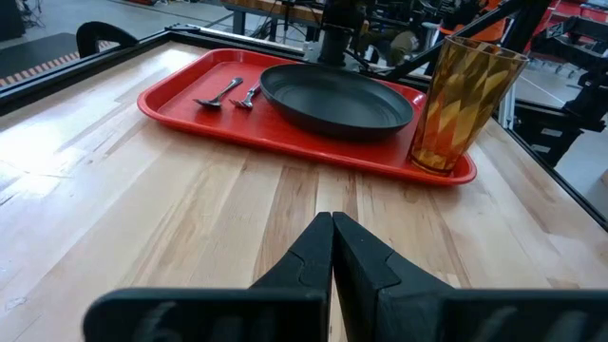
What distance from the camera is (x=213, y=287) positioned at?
0.738 feet

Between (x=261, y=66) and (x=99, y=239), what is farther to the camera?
(x=261, y=66)

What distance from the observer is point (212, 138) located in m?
0.385

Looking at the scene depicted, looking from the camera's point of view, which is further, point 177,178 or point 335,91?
point 335,91

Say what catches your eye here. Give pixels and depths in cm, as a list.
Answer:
- fork (249,95): 49.2 cm
- spoon (215,102): 45.4 cm

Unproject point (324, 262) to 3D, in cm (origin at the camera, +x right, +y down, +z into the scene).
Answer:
(0.4, 2.0, 6.9)

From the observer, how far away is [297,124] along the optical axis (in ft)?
1.413

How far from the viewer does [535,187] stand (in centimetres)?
43.2

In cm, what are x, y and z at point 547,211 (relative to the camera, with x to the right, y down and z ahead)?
(30.9, 4.9, 38.9)

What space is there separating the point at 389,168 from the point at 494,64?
15.4 cm

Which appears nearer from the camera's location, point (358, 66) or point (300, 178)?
point (300, 178)

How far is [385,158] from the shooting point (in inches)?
16.45

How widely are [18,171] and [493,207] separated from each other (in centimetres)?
50.5

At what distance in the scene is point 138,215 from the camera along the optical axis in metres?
0.265

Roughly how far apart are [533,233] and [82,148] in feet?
1.662

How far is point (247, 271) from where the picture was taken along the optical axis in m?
0.241

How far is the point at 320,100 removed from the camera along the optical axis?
1.758ft

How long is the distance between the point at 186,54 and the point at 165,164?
396 millimetres
